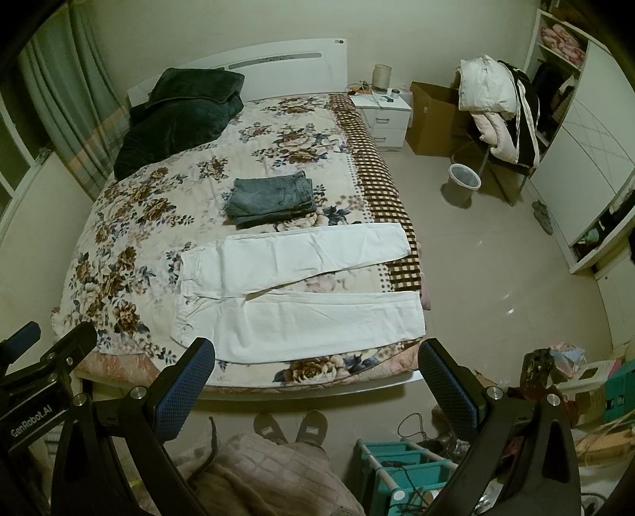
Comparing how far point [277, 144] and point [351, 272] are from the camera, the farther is point [277, 144].
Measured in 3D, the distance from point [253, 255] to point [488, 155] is 168.5 cm.
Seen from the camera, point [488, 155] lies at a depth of 125.9 cm.
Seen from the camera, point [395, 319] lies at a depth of 70.7 cm.
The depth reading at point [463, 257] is 137.7 cm.
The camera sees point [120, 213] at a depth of 96.9 cm.
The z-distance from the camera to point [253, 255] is 81.1 cm.
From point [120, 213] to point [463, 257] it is 205.2 cm.
